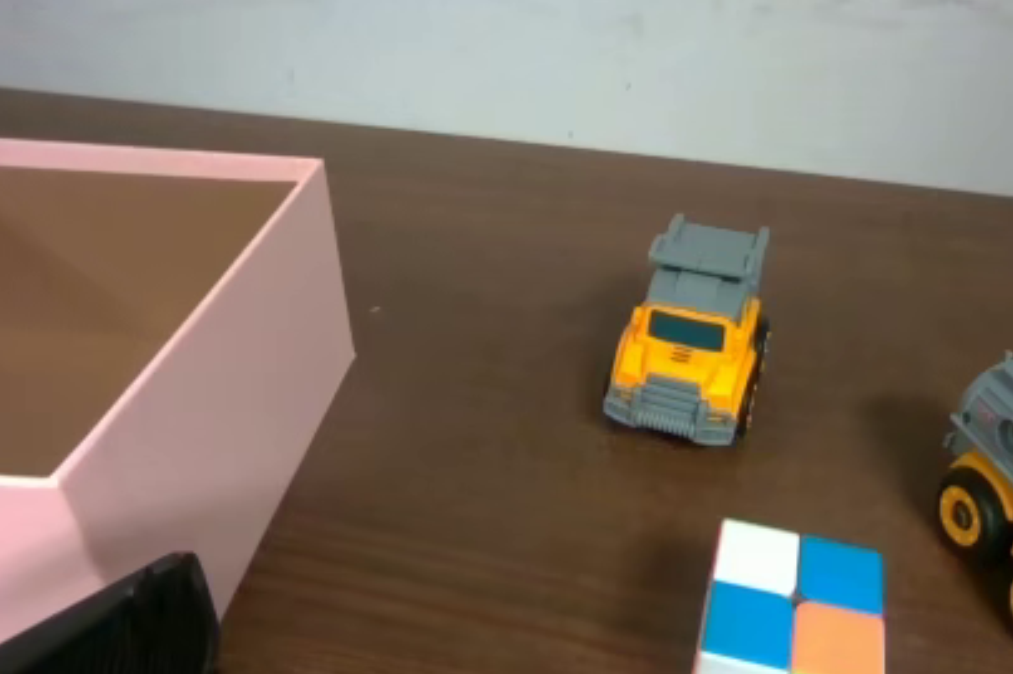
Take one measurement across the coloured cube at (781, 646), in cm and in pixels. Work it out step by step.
Physical size ≈ 4.9 cm
Opposite edges: (703, 634), (884, 664)
Size in the image = √((884 − 703)² + (664 − 634)²) = 183 px
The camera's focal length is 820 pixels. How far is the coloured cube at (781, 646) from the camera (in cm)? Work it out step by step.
Distance from the camera = focal length × physical size ÷ size in the image = 820 × 4.9 ÷ 183 = 22.0 cm
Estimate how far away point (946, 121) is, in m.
0.575
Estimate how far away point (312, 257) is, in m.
0.332
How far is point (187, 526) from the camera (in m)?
0.245
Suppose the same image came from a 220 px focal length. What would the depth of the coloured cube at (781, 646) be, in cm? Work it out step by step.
Distance from the camera = focal length × physical size ÷ size in the image = 220 × 4.9 ÷ 183 = 5.9 cm
